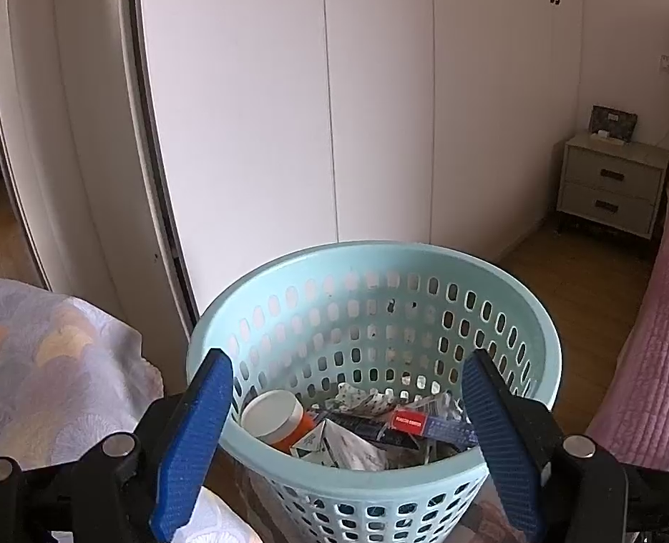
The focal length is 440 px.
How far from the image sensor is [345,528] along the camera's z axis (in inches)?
11.05

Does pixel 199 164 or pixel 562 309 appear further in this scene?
pixel 562 309

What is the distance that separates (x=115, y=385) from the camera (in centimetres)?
28.1

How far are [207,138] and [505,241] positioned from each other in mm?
1360

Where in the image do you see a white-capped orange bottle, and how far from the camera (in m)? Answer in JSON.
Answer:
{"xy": [281, 421], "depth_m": 0.332}

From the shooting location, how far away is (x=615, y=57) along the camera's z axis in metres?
1.63

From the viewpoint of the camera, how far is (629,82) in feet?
5.40

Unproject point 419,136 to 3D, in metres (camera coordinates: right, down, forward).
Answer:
(0.209, -0.332, 1.041)

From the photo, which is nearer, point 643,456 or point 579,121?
point 643,456

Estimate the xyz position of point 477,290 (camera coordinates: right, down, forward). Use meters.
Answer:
(0.129, 0.018, 0.385)

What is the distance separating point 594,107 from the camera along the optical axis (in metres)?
1.83

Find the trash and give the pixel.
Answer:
(356, 426)

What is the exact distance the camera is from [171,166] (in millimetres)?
596

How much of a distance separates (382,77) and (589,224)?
149.6 centimetres

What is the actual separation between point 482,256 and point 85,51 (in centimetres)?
140.4

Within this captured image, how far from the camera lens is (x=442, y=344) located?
17.26 inches

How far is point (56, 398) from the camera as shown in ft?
0.80

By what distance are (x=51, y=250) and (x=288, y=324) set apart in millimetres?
946

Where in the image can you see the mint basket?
(374, 510)

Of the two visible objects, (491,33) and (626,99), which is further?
(626,99)
